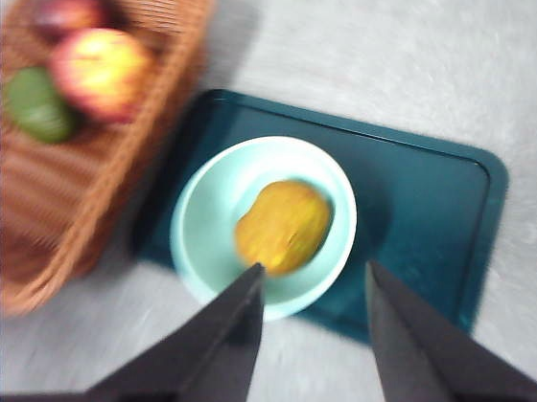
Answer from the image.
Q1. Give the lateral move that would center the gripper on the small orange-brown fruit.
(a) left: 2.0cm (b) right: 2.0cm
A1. (a) left: 2.0cm

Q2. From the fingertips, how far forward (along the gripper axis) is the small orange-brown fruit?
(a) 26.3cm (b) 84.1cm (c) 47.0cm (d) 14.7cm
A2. (d) 14.7cm

